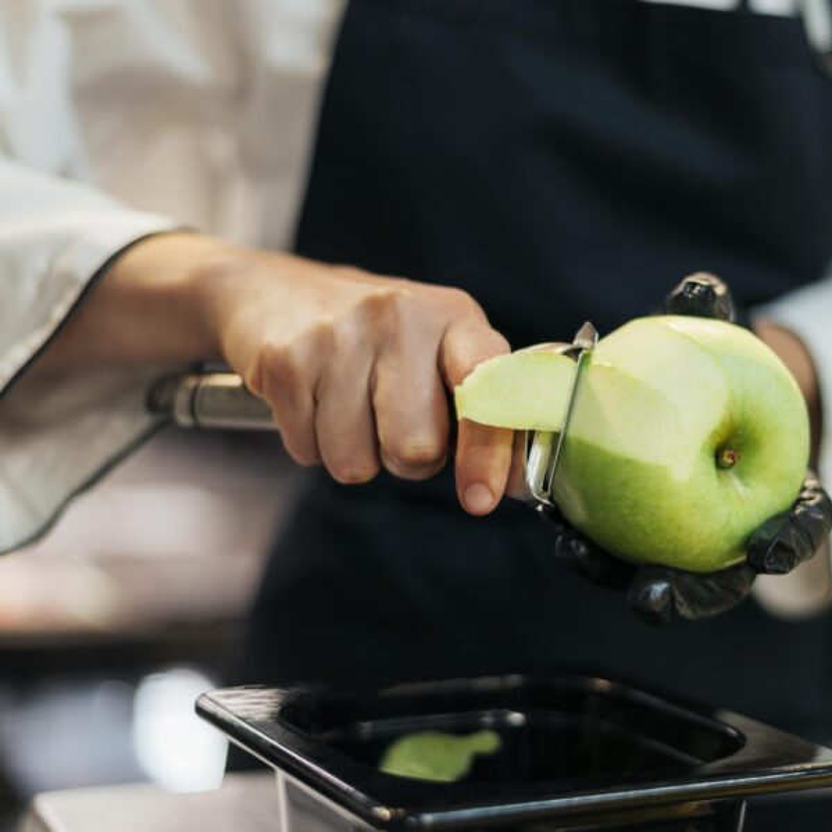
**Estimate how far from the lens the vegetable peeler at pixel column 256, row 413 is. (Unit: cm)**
approx. 74.2 cm

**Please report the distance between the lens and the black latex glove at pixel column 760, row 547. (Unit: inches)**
approx. 26.6 in

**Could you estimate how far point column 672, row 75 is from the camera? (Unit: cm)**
approx. 101.3 cm

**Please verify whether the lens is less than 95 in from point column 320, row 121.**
yes

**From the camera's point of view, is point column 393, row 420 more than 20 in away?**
yes

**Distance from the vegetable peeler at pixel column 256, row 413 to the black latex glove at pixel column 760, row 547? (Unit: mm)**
approx. 179 mm

